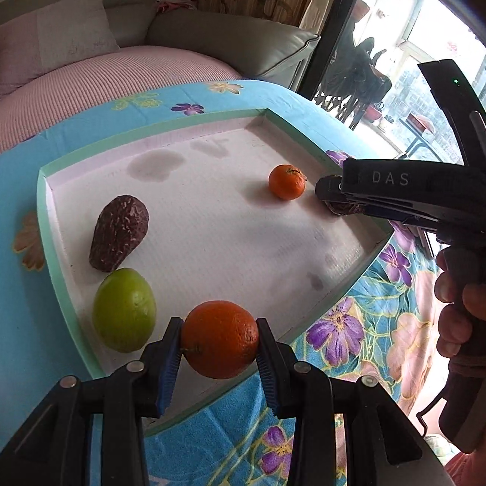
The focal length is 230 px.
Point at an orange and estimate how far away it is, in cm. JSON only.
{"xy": [219, 339], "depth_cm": 9.6}
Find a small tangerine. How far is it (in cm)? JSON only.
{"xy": [287, 182], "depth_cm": 19.5}
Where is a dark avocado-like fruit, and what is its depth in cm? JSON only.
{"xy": [119, 232], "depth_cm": 14.1}
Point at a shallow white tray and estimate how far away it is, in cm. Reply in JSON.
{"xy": [151, 147], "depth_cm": 22.1}
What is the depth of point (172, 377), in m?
0.088
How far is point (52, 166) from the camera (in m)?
0.161
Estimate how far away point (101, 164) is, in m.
0.198
